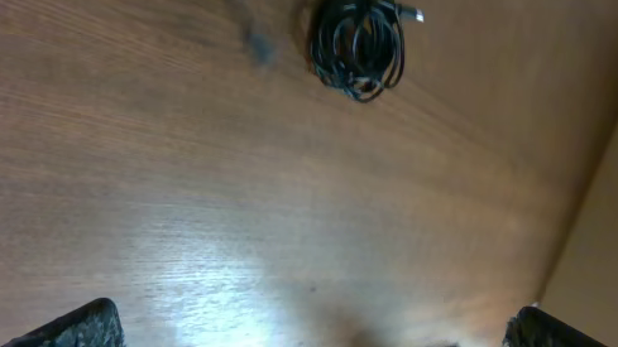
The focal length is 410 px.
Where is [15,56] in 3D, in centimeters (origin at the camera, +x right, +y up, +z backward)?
(-14.6, 5.8, -20.9)

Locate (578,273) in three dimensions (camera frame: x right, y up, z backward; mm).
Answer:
(574, -213, -843)

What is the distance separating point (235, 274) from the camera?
339 millimetres

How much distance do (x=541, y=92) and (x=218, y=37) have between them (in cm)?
50.6

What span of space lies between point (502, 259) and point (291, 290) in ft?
1.50

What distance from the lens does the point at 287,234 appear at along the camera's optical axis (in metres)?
0.36

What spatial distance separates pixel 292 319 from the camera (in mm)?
400

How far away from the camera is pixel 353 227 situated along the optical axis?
1.353 ft

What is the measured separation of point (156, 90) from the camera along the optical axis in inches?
10.06

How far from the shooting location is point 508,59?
1.632ft

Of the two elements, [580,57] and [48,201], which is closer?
[48,201]

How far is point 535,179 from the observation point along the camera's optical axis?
2.181 ft

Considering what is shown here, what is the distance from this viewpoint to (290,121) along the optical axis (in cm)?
32.4

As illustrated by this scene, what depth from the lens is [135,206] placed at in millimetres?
270

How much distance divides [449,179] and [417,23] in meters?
0.20

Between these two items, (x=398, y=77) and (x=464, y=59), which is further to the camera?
(x=464, y=59)

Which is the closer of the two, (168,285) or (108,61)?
(108,61)

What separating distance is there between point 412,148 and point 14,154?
0.34m

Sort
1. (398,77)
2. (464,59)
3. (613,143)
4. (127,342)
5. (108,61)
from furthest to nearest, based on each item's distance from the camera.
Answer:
(613,143) > (464,59) > (398,77) > (127,342) > (108,61)

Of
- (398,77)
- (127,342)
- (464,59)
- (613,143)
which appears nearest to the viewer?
(127,342)

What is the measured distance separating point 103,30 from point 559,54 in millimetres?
596

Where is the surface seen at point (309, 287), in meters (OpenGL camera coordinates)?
(0.000, -0.111, -0.400)

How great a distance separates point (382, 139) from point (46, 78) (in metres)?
0.28
